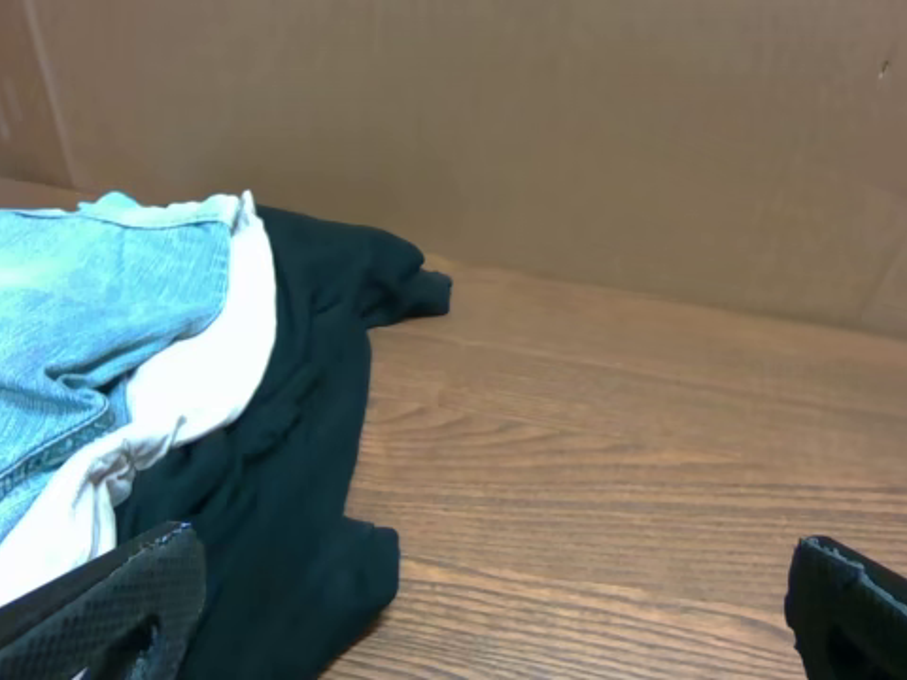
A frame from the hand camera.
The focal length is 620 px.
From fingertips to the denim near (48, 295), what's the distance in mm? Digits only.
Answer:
357
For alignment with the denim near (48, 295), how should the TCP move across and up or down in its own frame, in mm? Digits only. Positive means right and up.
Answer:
(-254, -54)
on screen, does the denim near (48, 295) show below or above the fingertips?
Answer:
above
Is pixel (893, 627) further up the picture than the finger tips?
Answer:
no
